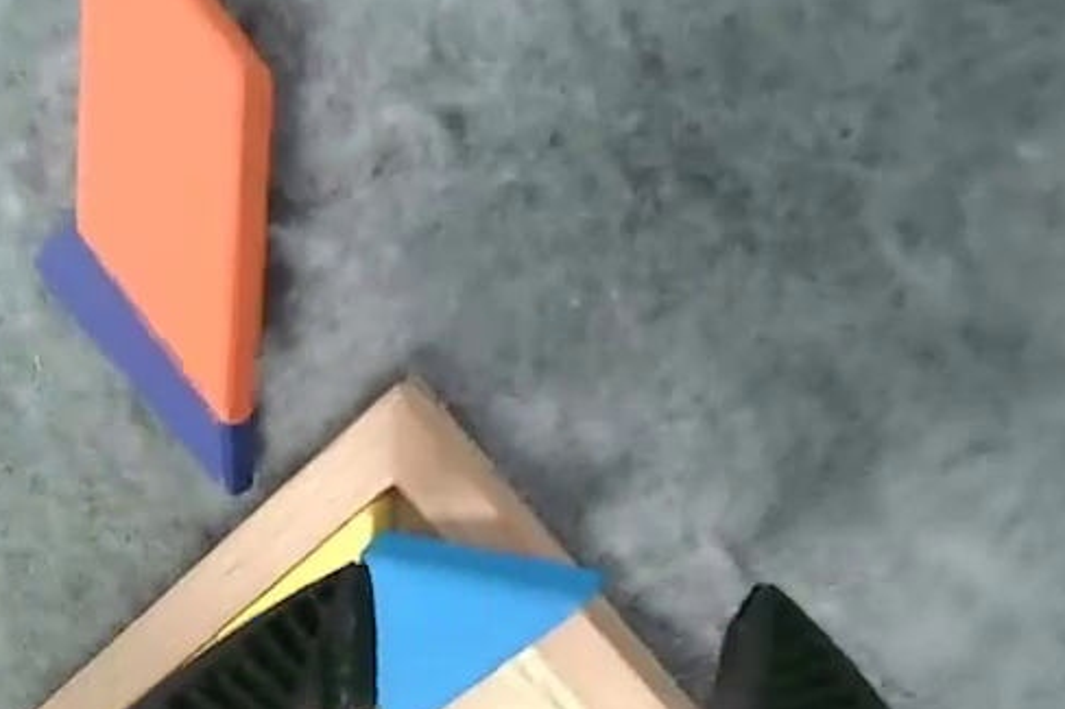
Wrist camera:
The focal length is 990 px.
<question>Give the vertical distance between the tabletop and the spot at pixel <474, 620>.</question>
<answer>about 2.0 cm</answer>
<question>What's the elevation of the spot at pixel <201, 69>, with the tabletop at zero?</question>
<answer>about 1.9 cm</answer>
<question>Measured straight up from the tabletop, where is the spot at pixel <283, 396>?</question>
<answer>about 0.0 cm</answer>
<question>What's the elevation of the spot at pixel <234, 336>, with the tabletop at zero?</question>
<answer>about 1.6 cm</answer>
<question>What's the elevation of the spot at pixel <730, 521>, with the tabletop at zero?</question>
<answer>about 0.0 cm</answer>
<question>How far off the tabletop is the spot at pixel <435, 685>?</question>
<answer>about 1.9 cm</answer>
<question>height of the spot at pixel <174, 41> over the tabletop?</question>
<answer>about 1.8 cm</answer>
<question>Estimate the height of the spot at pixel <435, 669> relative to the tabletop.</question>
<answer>about 1.9 cm</answer>
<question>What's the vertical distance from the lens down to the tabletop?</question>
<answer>about 14.0 cm</answer>
